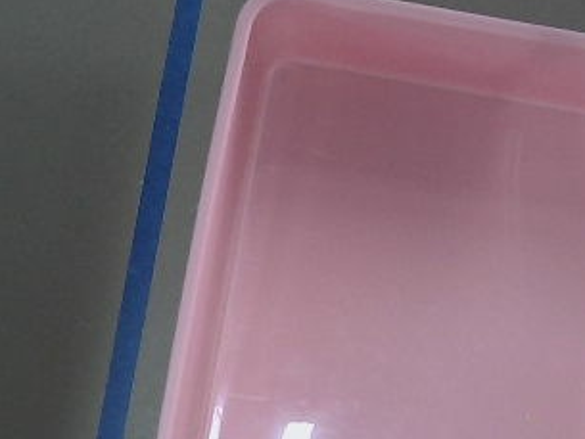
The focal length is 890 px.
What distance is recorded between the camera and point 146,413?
0.346 m

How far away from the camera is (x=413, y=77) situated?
0.332 metres

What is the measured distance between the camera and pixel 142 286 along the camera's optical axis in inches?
13.45

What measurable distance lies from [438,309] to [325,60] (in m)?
0.103

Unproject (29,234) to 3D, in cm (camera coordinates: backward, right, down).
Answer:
(-33.8, -10.1, 0.6)

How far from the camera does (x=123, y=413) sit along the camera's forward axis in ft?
1.133

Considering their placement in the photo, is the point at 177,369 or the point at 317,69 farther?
the point at 317,69

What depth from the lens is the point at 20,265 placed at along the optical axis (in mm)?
339

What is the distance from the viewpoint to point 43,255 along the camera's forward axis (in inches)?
13.35

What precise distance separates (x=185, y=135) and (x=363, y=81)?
71 mm

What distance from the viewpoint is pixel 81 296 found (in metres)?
0.341

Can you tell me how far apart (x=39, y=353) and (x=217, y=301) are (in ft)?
0.241

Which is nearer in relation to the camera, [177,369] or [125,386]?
[177,369]

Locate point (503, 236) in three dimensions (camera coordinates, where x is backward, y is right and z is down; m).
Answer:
(-0.340, 0.079, 0.006)

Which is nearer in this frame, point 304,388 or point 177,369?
point 177,369

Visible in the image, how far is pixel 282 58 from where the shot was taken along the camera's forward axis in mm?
329

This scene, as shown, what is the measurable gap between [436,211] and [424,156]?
21mm

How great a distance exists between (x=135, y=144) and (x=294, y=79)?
0.066 metres

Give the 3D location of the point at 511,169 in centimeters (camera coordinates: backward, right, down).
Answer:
(-33.8, 8.2, -1.9)

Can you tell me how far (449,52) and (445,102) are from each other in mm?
60

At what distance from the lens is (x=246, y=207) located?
1.104ft
